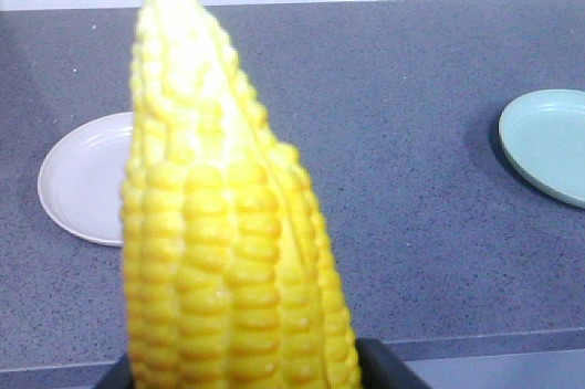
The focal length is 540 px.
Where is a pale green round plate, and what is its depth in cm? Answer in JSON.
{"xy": [559, 135], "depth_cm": 65.5}
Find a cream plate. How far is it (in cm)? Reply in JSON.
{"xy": [82, 171], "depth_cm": 60.8}
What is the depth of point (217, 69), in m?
0.099
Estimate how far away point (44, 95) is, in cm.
70.7
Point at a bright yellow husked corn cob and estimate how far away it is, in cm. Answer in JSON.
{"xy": [244, 359], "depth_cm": 9.0}
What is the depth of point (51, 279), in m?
0.526
